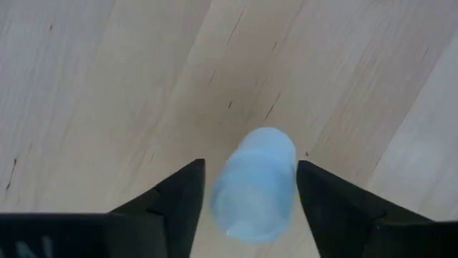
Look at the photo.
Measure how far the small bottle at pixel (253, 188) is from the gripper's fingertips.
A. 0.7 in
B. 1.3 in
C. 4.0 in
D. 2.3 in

B. 1.3 in

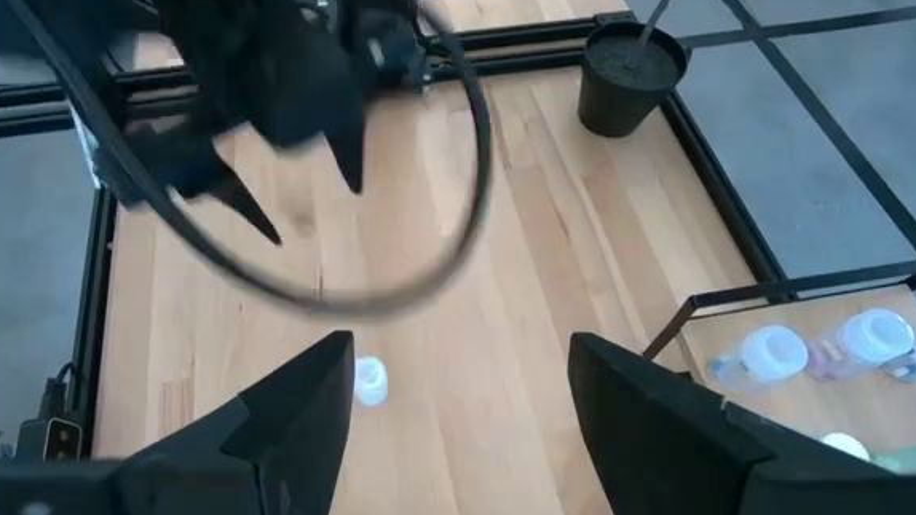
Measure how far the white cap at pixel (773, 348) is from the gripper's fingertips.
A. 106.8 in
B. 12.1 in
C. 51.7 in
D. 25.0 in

B. 12.1 in

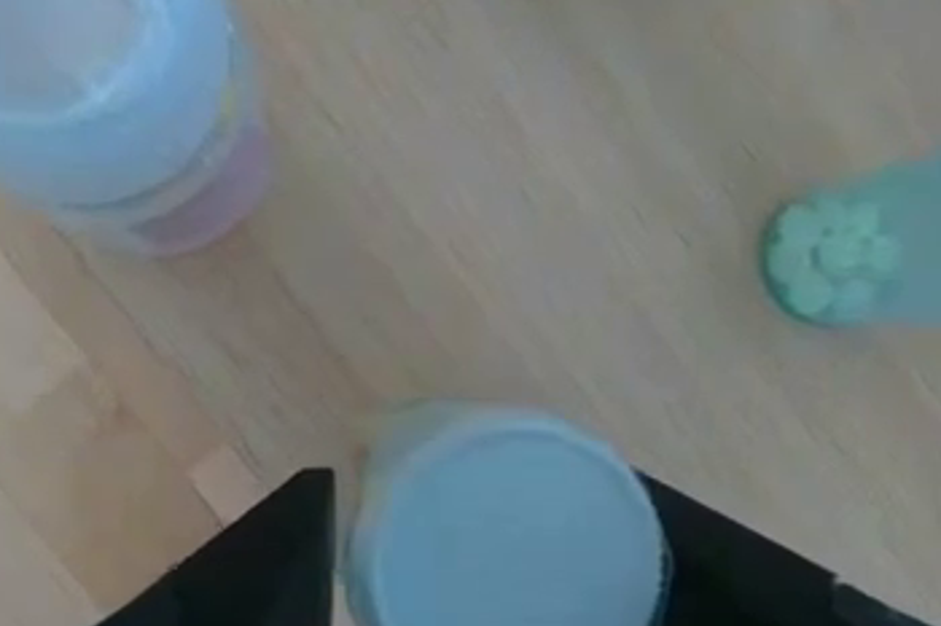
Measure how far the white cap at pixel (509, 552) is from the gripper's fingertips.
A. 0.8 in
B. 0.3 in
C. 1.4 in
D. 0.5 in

C. 1.4 in

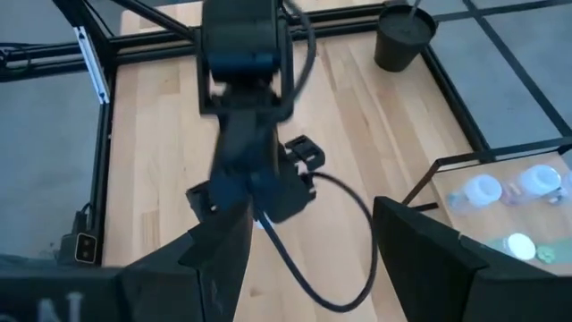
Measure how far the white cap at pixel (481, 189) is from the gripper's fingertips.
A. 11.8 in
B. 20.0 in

A. 11.8 in

